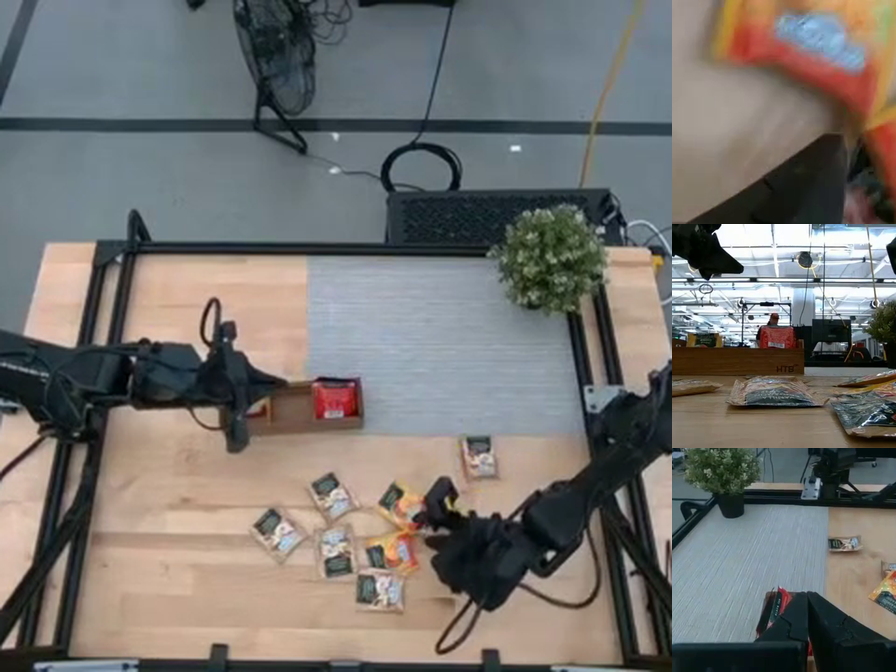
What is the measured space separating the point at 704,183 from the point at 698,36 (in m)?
0.043

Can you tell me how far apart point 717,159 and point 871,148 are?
0.049m

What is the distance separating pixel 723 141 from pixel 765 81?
0.023 m

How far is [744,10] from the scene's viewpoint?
12.6 cm

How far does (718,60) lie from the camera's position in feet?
0.425

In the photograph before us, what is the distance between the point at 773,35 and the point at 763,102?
0.022m

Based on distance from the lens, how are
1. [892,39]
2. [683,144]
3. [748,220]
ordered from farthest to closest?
1. [892,39]
2. [683,144]
3. [748,220]

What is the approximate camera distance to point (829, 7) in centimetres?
13.9

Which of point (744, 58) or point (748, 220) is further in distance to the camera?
point (744, 58)

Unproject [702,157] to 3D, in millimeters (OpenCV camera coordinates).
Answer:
(-22, 13, 128)

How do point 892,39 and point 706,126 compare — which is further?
point 892,39

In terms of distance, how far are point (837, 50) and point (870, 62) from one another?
14mm

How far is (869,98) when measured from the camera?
141mm

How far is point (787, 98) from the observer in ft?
0.453

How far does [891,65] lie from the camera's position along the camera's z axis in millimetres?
147

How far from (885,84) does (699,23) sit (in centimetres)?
6.5

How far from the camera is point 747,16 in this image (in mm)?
126

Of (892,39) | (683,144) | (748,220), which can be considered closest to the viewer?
(748,220)

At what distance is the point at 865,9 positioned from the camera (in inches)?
5.77

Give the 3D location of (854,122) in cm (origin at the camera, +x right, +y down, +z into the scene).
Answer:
(2.5, 0.4, 14.1)

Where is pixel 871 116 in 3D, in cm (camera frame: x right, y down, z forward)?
(3.1, 0.2, 13.9)

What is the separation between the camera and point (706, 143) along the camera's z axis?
128mm

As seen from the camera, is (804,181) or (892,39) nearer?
(804,181)
